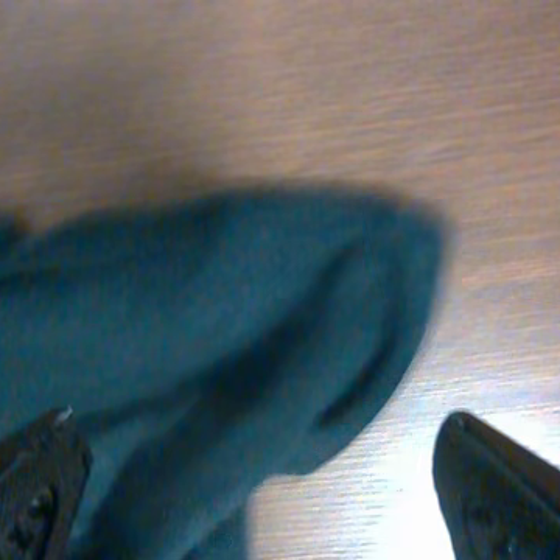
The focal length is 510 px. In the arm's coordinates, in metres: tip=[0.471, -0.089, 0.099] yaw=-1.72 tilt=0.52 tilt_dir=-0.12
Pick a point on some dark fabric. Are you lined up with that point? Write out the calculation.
Dark fabric: at (212, 319)
Going straight down, the gripper lands at: (264, 392)
Offset right in the picture ≈ -0.020 m
Offset up in the picture ≈ 0.028 m
Picture right, in the arm's axes = (cos(yaw), sin(yaw)) = (cos(-1.72), sin(-1.72)) = (-0.149, -0.989)
Picture up, in the arm's axes = (-sin(yaw), cos(yaw)) = (0.989, -0.149)
Move = offset right × picture right + offset up × picture up = -0.020 × (-0.149, -0.989) + 0.028 × (0.989, -0.149) = (0.031, 0.016) m
Goal = tip + move = (0.471, -0.089) + (0.031, 0.016) = (0.502, -0.073) m
Distance to move = √(0.031² + 0.016²) = 0.035 m
Lined up (within 0.02 m)? 0.035 ≥ 0.02, so no
